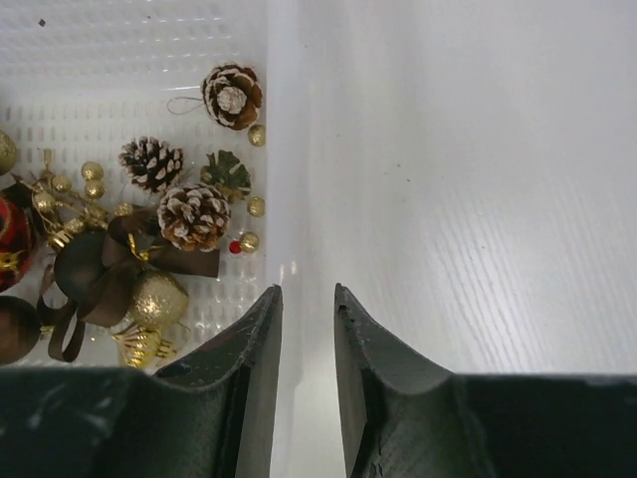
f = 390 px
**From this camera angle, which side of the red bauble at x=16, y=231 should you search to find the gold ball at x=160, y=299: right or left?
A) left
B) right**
B

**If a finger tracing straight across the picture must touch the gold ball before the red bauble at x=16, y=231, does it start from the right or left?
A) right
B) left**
A

